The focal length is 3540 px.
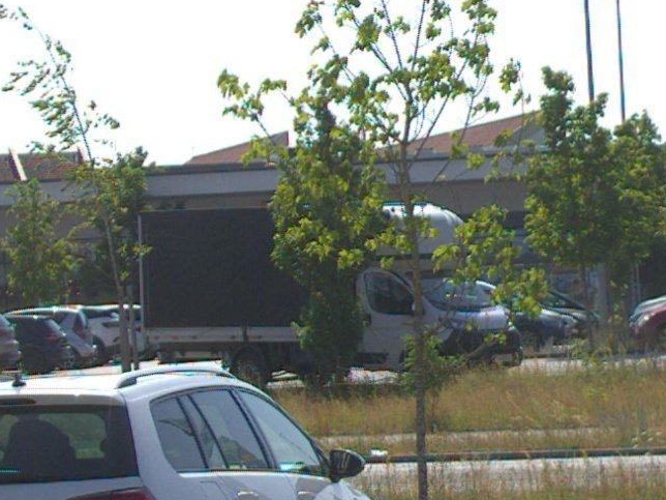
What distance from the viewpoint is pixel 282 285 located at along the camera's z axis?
63.6 m

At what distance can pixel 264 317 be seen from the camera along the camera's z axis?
63846 millimetres

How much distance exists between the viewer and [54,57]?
54.4 meters

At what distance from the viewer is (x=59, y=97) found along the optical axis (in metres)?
54.9

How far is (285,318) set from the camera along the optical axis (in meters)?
63.6

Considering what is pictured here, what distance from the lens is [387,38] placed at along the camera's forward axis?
2337cm

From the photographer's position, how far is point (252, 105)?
2323cm

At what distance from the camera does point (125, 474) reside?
14.3m

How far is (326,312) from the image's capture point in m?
60.0
